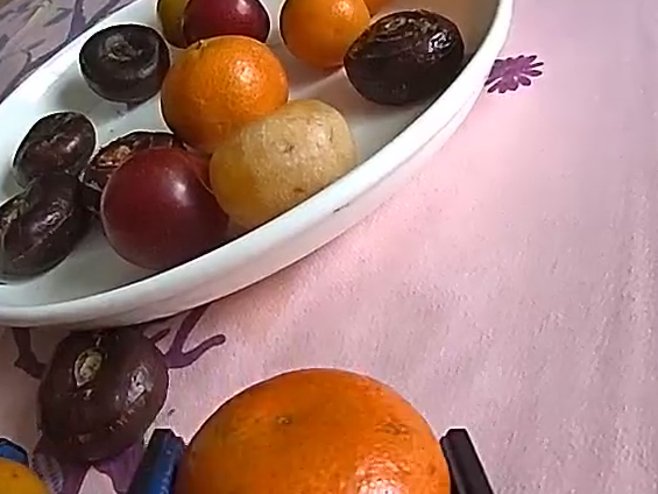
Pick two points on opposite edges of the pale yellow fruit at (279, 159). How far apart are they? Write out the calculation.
Physical span: about 4.2 cm
Edge pixels: (215, 196), (346, 122)
Span in pixels = sqrt((346 - 215)^2 + (196 - 122)^2) = 150 px
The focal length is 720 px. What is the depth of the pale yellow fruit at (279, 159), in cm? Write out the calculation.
Depth = focal length * physical span / span in pixels = 720 * 4.2 / 150 = 20.2 cm
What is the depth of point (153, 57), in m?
0.327
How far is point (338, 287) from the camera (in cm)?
20.9
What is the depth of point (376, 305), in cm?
19.8
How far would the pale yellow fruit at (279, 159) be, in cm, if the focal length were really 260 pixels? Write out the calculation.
Depth = focal length * physical span / span in pixels = 260 * 4.2 / 150 = 7.3 cm
